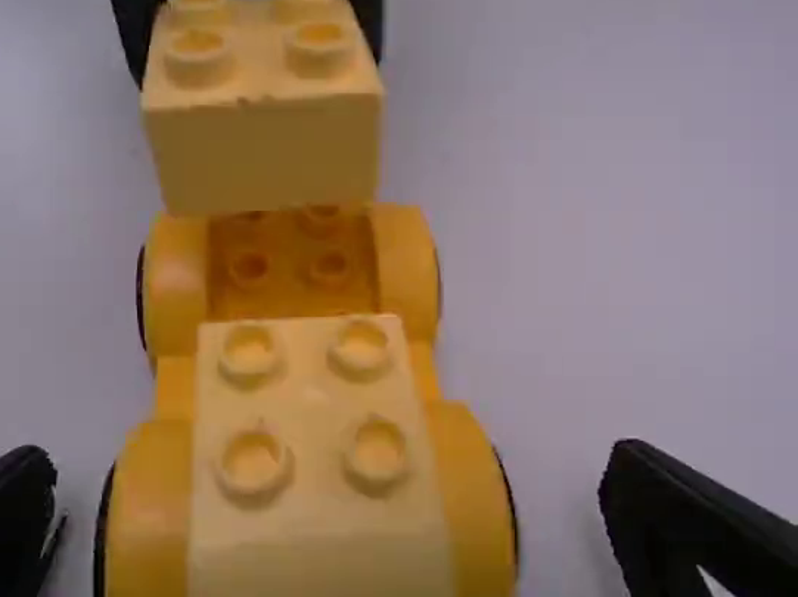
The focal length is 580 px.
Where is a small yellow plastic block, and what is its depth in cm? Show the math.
Pixel: (261, 89)
Opposite edges: (141, 104), (381, 86)
Size in the image = sqrt((381 - 141)^2 + (104 - 86)^2) = 241 px
True size: about 3.1 cm
Distance from the camera = focal length * true size / size in the image = 580 * 3.1 / 241 = 7.5 cm
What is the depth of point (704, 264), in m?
0.159
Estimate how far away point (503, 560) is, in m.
0.077
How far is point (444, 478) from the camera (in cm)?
8.0
